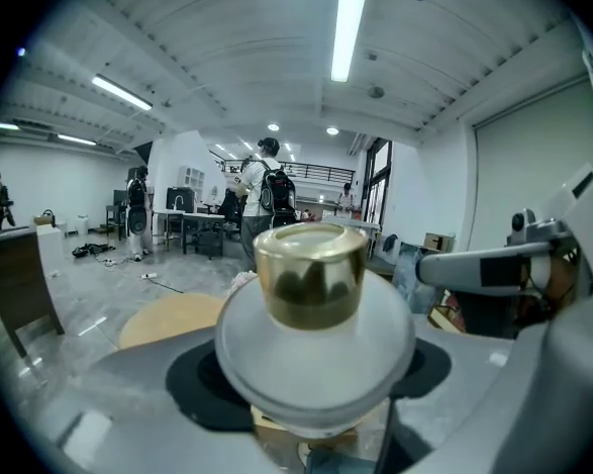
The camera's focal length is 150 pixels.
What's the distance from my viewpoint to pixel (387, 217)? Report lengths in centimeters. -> 318.9 centimeters
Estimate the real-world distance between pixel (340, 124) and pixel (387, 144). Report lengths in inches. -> 111.7 inches
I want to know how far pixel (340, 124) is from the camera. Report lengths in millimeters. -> 2159 millimeters
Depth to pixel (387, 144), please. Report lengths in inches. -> 150.9 inches
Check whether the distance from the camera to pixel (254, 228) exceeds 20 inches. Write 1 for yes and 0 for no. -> 1
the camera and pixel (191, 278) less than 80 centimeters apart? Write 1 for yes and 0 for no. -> 0
